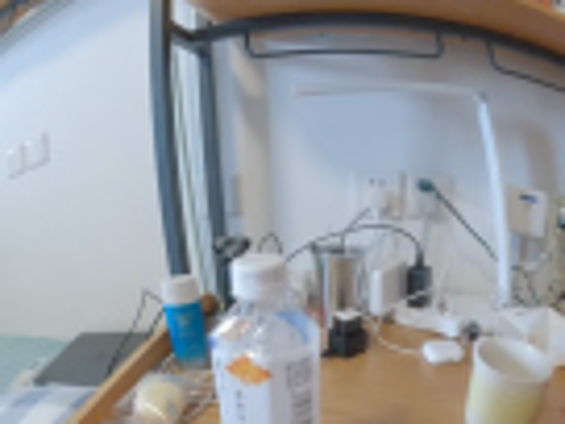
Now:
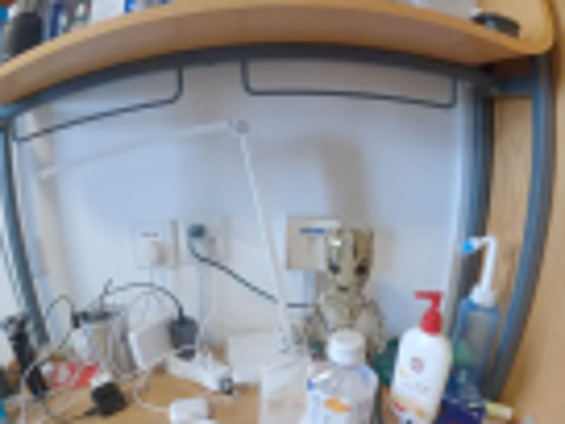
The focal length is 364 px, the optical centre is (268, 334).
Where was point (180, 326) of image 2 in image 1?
[419, 271]
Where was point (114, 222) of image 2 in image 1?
[338, 166]
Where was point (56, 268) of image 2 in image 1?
[258, 209]
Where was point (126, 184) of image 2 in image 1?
[354, 131]
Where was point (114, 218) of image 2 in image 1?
[338, 162]
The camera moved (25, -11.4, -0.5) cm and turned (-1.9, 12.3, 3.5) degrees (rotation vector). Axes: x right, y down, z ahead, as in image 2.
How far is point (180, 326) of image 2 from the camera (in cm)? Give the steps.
Match in image 1: (419, 271)
Lens distortion: too large to triangulate
Estimated depth ≈ 56.6 cm
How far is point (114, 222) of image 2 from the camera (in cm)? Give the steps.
Match in image 1: (338, 166)
Lens distortion: too large to triangulate
Estimated depth ≈ 57.8 cm
